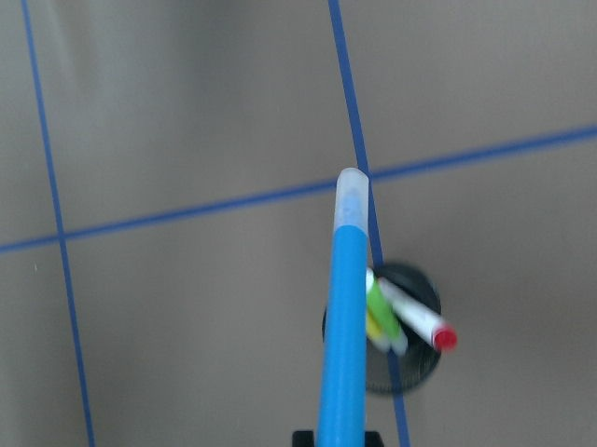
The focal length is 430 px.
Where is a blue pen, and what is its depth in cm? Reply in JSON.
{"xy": [340, 428], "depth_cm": 13.8}
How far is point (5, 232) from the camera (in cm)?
59.0
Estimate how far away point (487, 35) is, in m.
0.376
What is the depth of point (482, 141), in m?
0.382
